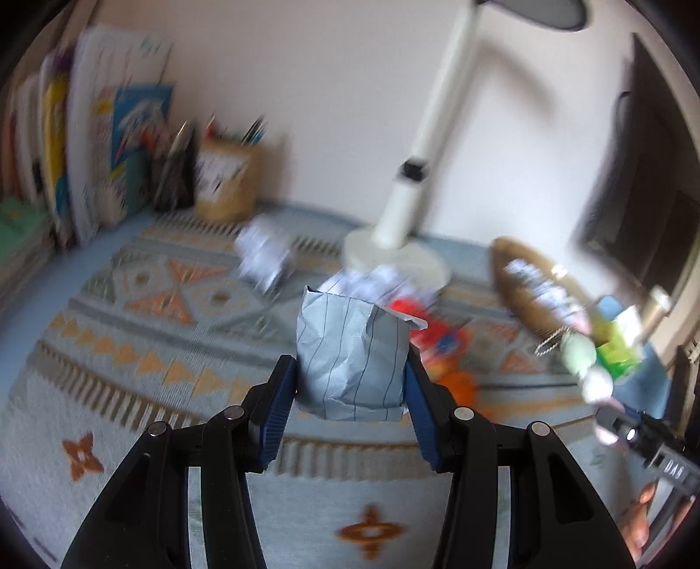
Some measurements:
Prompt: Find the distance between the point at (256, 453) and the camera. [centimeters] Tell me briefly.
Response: The point at (256, 453) is at a depth of 6.2 cm.

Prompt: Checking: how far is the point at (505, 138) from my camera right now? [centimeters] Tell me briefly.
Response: The depth of the point at (505, 138) is 34.6 cm.

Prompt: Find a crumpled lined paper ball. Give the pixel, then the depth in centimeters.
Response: (350, 355), 10.3 cm

